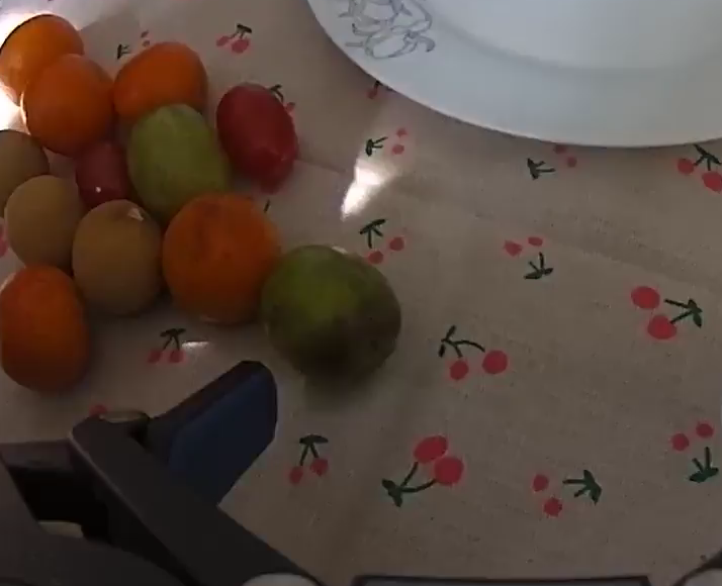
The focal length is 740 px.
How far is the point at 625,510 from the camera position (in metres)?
0.152

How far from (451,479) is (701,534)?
0.184 feet

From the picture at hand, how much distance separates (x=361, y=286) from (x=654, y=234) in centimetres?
7.6

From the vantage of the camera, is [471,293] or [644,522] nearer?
[644,522]

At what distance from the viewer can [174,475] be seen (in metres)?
0.081

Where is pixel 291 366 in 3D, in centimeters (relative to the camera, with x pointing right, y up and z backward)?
(-1.7, -1.8, -18.4)

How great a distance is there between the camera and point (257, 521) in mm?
168

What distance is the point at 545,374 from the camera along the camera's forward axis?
168mm

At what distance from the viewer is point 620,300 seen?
0.566 ft

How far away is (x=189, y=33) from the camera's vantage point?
0.806 ft

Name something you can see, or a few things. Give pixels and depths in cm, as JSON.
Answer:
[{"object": "plate", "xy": [713, 83], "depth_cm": 18.5}, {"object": "green fruit", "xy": [331, 310], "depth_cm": 16.0}]

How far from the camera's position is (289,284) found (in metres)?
0.166

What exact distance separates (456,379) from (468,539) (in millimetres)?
37

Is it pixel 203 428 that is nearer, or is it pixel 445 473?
pixel 203 428

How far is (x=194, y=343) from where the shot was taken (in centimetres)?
19.1

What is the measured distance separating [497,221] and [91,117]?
123 millimetres

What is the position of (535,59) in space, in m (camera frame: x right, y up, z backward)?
(0.050, 0.068, -0.207)

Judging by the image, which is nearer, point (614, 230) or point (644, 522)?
point (644, 522)
